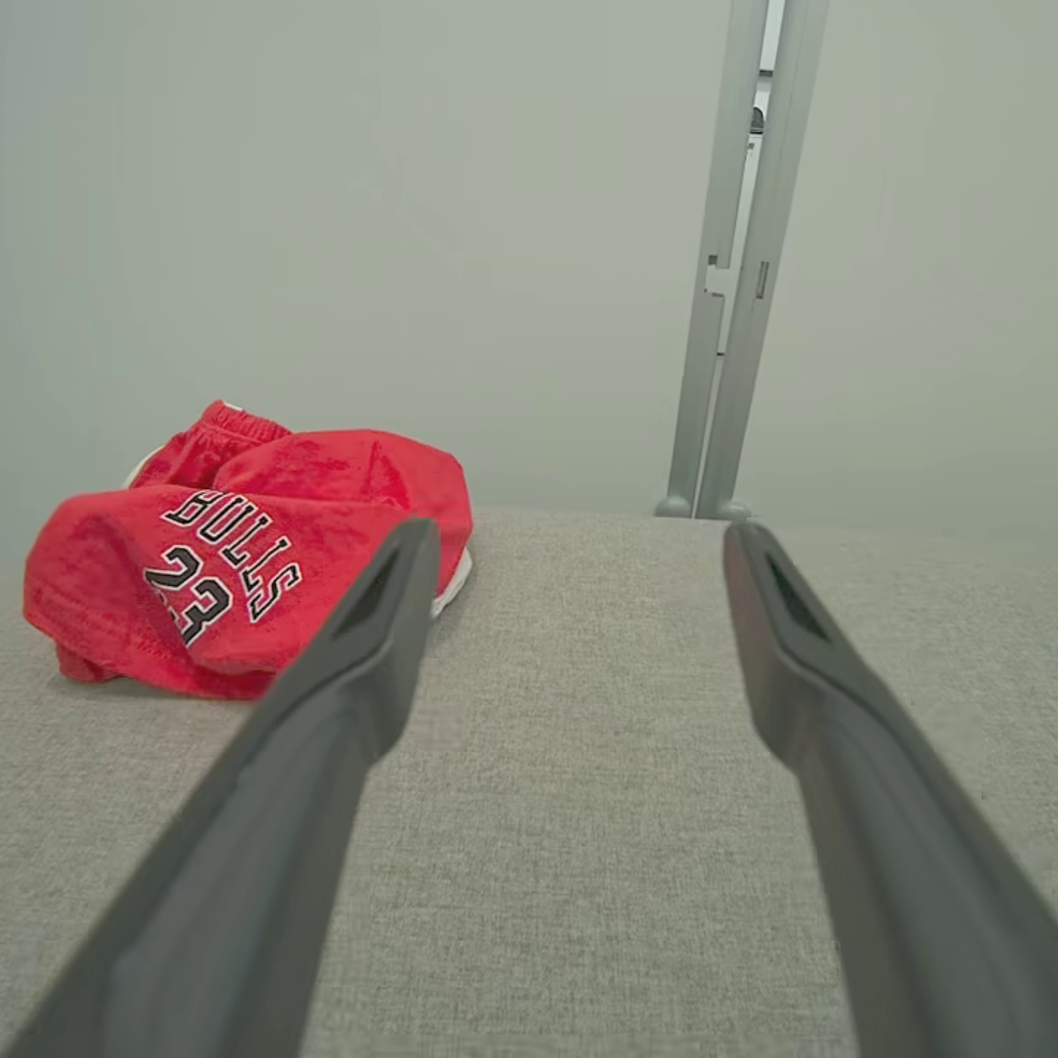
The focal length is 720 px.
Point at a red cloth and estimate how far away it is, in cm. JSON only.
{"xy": [188, 575], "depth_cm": 29.2}
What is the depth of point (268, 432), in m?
0.371
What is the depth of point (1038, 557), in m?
0.477
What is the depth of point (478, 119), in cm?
66.0
